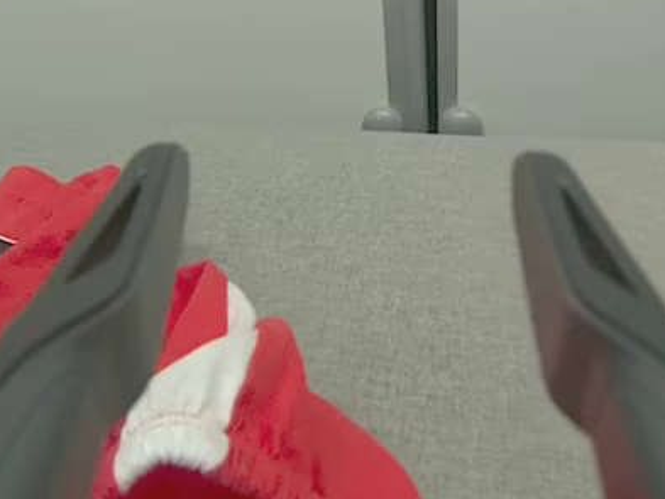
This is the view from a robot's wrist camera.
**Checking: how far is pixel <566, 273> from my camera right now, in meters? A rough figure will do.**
0.09 meters

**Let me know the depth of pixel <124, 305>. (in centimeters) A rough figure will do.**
8 centimeters

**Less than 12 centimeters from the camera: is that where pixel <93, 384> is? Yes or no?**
Yes

